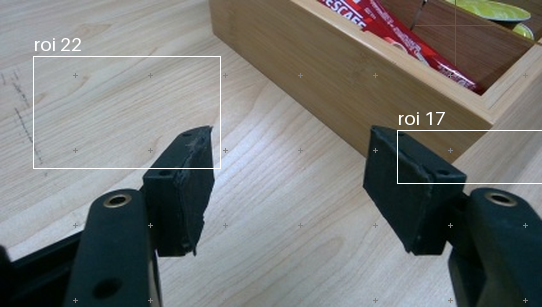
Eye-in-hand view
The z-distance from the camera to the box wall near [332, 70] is 0.174 metres.
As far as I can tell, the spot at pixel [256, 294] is 0.145 metres from the camera.
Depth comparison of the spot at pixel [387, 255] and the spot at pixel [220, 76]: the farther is the spot at pixel [220, 76].
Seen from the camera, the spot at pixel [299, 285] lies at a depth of 0.148 metres.
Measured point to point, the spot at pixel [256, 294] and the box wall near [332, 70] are 0.138 metres apart.
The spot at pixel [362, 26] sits 0.166 metres from the camera.
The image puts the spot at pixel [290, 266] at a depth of 0.153 metres.
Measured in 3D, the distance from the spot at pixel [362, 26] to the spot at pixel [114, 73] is 0.200 metres.
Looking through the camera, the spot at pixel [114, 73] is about 0.234 metres away.
